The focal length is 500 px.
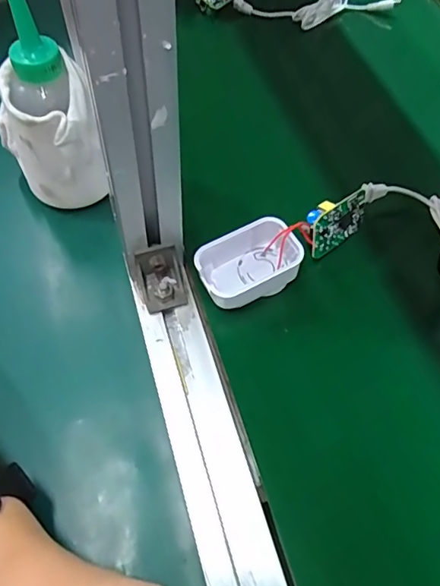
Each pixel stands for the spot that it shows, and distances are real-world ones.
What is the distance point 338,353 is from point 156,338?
13.9 cm

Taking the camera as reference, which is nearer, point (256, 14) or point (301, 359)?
point (301, 359)

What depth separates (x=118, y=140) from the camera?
9.98 inches

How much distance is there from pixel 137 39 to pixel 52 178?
168 millimetres

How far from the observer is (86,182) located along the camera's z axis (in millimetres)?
363

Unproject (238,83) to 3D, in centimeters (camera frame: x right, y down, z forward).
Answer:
(2.1, -23.7, 55.3)

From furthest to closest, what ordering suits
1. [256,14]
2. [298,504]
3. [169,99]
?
[256,14], [298,504], [169,99]

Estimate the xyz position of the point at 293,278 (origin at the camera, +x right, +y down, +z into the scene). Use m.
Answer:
(0.053, -0.011, 0.356)

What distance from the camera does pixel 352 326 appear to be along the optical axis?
372 mm

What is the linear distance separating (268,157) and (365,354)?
1.245 ft

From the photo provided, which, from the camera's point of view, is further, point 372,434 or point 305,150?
point 305,150

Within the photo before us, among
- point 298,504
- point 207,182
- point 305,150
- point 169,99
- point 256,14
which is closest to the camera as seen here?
point 169,99

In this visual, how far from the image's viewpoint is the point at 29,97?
0.312 meters

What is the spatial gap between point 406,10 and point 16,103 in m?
0.488

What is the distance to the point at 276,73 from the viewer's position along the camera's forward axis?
581mm

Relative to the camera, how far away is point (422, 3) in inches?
22.26

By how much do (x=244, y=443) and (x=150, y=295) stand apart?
0.118 m

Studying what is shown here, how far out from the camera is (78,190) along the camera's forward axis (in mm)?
370

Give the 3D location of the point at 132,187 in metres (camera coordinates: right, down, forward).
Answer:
(-0.050, -0.061, 0.285)

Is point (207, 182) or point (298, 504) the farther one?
point (207, 182)

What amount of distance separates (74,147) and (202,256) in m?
0.113

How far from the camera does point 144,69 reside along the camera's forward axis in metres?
0.223

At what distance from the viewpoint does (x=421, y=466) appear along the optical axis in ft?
1.249
